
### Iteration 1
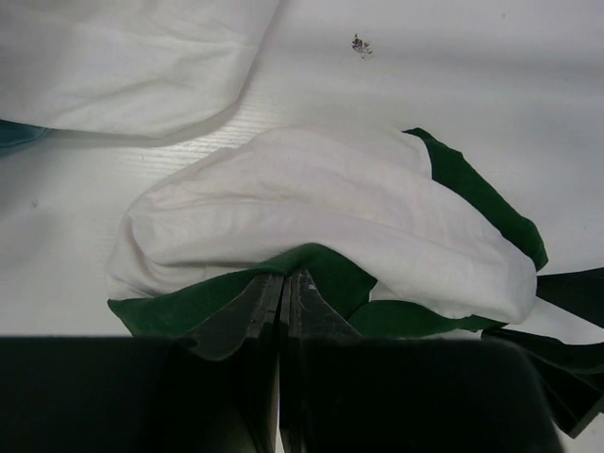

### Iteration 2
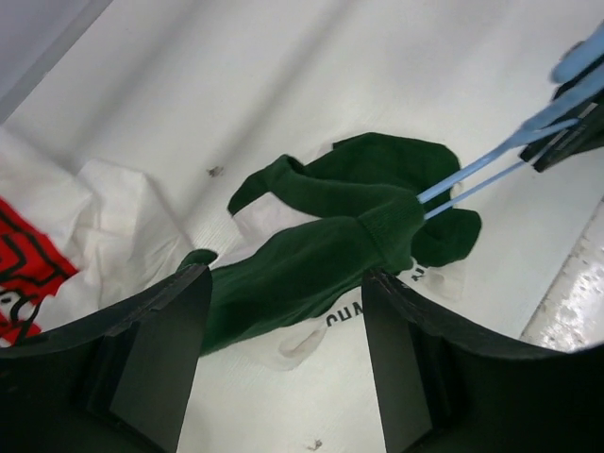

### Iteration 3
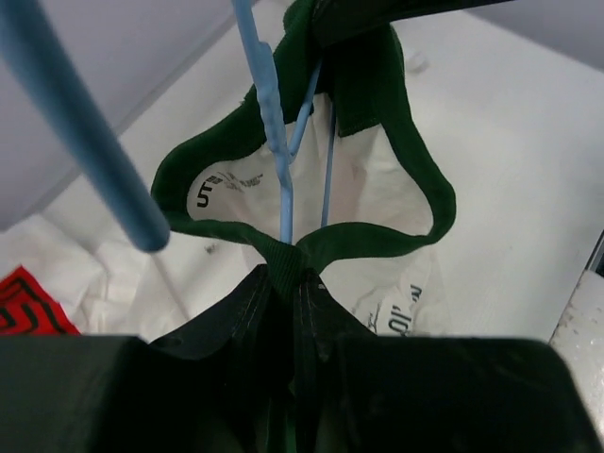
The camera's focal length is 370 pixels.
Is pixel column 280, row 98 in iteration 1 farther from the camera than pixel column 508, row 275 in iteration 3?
no
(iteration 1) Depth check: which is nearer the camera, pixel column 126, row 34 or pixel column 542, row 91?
pixel column 126, row 34
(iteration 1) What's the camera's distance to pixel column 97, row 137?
roughly 292 mm
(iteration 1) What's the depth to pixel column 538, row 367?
roughly 244 mm
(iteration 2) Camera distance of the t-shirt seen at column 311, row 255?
roughly 178 mm
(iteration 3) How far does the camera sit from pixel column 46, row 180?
roughly 579 mm
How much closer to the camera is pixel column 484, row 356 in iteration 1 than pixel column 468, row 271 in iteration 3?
470 mm
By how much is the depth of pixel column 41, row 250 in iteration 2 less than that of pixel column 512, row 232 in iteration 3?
135 mm
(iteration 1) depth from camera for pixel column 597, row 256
roughly 349 mm
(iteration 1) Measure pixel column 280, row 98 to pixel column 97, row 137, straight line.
roughly 151 mm
